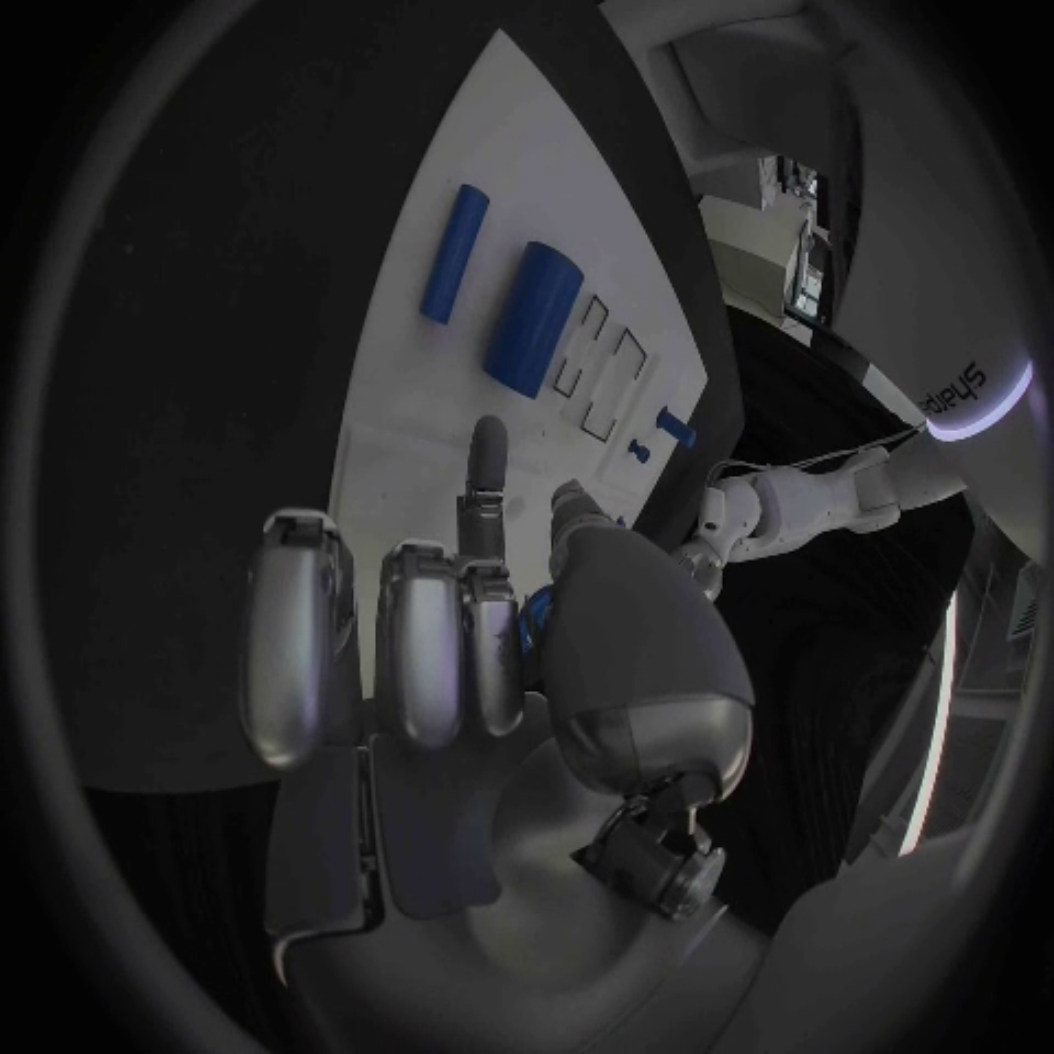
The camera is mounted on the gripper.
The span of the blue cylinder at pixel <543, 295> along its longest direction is 5.8 centimeters.
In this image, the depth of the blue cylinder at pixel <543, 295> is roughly 12.5 centimeters.
